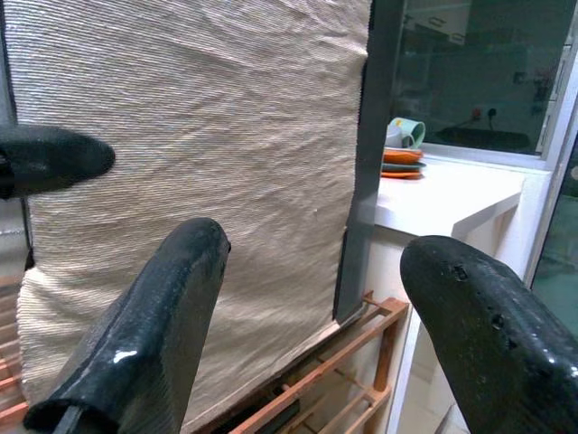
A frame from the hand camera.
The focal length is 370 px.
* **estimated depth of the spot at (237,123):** 278 mm
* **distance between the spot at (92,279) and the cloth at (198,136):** 118 mm
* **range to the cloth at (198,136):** 256 mm
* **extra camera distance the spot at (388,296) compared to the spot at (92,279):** 402 mm
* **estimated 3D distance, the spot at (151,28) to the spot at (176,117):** 55 mm
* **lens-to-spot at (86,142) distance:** 173 mm
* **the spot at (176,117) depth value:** 242 mm
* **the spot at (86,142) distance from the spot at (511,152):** 1000 mm
